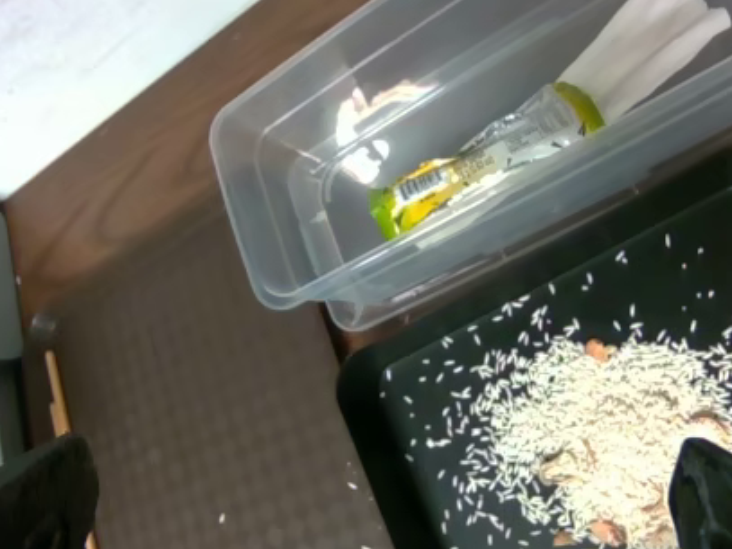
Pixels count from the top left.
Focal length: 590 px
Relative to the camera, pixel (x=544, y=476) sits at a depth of 324 mm.
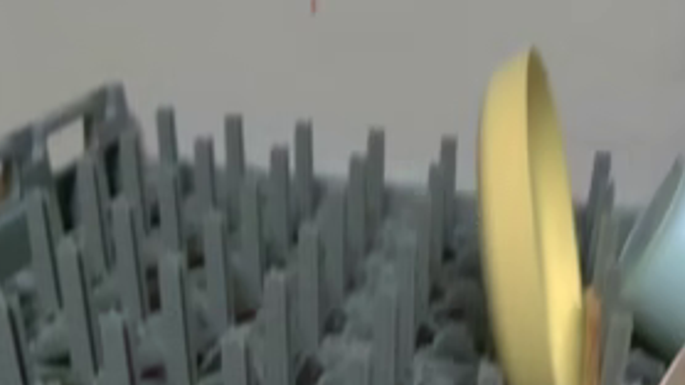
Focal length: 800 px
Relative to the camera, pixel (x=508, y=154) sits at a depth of 290 mm.
